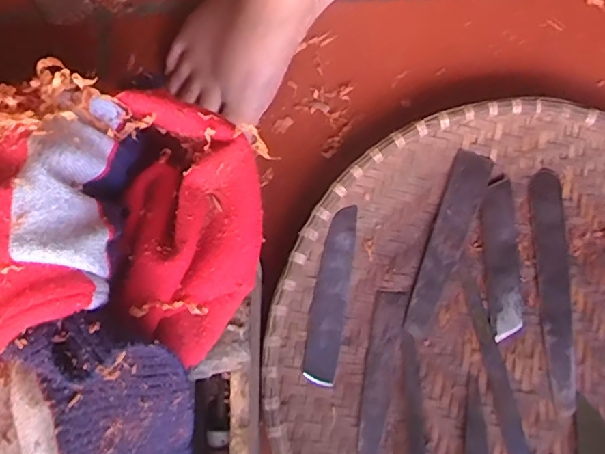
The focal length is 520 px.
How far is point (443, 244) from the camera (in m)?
0.347
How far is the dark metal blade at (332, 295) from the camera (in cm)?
33.6
